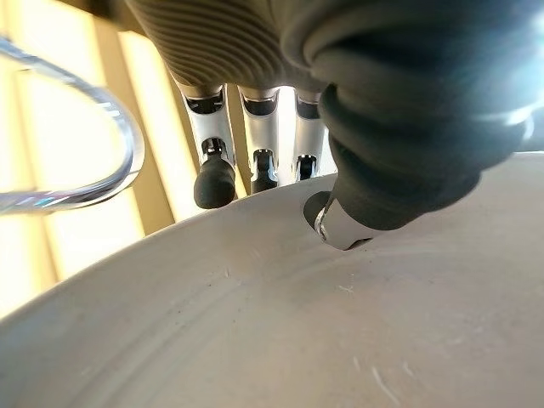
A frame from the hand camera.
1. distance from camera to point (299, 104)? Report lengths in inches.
5.4 inches
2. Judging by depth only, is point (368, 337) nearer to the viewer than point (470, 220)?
Yes
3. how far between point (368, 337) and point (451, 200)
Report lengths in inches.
2.5 inches
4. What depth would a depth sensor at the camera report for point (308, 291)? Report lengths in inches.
4.6 inches
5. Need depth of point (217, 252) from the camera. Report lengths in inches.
4.5 inches
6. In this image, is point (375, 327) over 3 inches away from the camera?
Yes
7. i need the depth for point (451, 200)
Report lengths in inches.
2.8 inches
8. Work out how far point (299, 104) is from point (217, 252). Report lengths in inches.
3.3 inches
